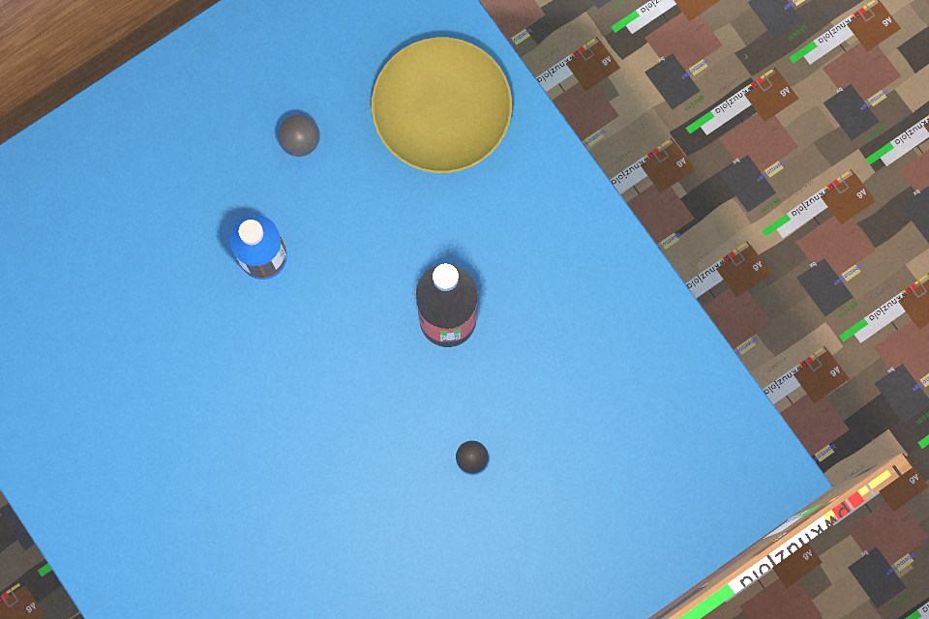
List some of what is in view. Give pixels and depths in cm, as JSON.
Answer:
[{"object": "bowl", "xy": [441, 104], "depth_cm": 269.2}]

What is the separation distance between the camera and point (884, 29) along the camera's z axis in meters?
3.48

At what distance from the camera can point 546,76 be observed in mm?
3467

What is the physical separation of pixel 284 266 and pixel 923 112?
134.3 centimetres

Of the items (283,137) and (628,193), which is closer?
(283,137)

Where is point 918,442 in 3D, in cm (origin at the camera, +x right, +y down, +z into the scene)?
(76.7, 22.5, 335.5)

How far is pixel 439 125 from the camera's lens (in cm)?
268.7

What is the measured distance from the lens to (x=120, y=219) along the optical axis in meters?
2.67

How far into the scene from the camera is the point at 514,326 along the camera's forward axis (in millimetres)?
2643

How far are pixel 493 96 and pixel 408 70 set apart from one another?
119 mm

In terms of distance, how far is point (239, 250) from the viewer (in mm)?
2538

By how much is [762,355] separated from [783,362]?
0.124 feet

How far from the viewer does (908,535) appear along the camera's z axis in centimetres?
332.8

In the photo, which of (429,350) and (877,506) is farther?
(877,506)

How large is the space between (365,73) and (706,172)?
3.028 ft

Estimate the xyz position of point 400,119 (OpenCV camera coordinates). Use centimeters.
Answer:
(-8.7, -25.7, 268.4)

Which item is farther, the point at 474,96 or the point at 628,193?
the point at 628,193

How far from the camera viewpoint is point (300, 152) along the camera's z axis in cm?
264.4
